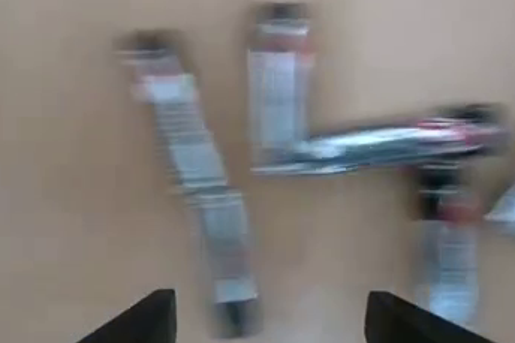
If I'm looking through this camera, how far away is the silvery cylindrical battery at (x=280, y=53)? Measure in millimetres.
roughly 127 millimetres
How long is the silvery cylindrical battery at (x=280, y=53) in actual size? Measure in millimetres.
roughly 37 millimetres
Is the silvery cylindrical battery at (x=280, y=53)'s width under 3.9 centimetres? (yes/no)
yes
